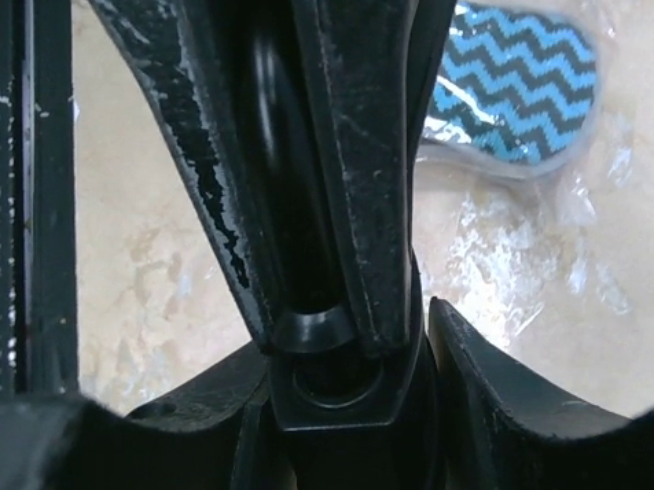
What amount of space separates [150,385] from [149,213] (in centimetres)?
10.7

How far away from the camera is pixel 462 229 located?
0.317 meters

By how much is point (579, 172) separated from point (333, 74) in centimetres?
29.5

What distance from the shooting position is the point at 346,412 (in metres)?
0.080

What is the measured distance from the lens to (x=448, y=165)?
12.72 inches

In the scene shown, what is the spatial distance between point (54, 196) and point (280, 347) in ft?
1.136

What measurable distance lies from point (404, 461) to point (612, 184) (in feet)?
0.911

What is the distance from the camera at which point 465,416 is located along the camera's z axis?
3.49 inches

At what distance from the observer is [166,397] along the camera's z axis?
8.5 centimetres

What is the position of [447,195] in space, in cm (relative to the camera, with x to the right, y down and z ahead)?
(7.3, -3.0, 32.1)

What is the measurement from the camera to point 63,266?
0.365 meters

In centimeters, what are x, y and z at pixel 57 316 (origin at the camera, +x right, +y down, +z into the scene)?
(-17.2, 4.6, 36.2)

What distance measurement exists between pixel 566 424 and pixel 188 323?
0.998 feet

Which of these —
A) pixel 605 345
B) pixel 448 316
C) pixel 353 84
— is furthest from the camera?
pixel 605 345

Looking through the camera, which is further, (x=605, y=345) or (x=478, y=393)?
(x=605, y=345)

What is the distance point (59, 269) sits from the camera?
36.6 centimetres

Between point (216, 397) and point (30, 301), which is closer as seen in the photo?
point (216, 397)

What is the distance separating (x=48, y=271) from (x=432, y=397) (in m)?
0.333

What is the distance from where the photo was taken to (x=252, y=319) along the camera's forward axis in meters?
0.075

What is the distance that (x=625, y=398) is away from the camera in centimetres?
28.8

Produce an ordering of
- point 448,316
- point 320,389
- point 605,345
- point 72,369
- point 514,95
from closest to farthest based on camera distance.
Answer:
point 320,389 → point 448,316 → point 514,95 → point 605,345 → point 72,369

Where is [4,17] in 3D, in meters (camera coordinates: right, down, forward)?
(-0.221, -0.157, 0.392)

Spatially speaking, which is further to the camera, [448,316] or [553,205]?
[553,205]
